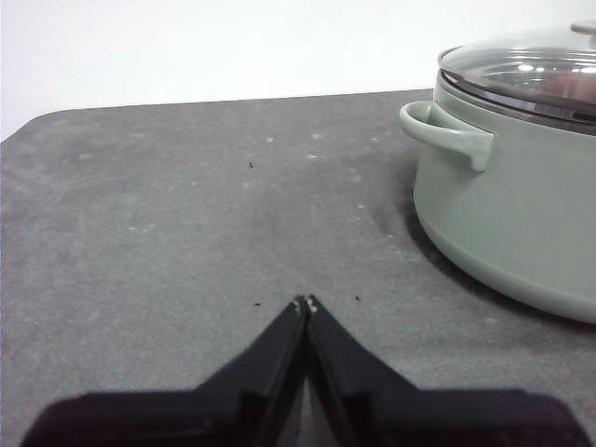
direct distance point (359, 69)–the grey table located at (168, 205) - 49 cm.
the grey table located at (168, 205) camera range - 44 cm.
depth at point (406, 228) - 39 cm.
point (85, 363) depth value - 27 cm.
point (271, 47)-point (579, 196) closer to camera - Point (579, 196).
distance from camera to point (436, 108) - 30 cm.
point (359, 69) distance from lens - 77 cm.
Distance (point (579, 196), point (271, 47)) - 61 cm.
